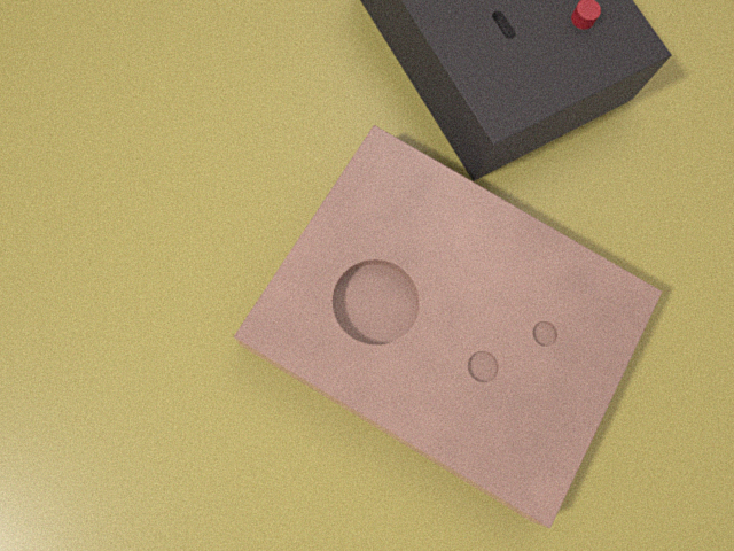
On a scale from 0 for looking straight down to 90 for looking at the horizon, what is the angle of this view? 15 degrees.
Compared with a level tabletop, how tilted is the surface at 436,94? 90 degrees.
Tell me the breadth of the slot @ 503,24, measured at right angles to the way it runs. 6 millimetres.
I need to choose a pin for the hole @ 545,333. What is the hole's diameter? 12 millimetres.
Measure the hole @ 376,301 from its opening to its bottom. 9 millimetres.
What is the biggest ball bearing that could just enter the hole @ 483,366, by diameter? 14 millimetres.
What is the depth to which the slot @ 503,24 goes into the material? 6 millimetres.
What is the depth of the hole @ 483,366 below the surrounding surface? 3 millimetres.
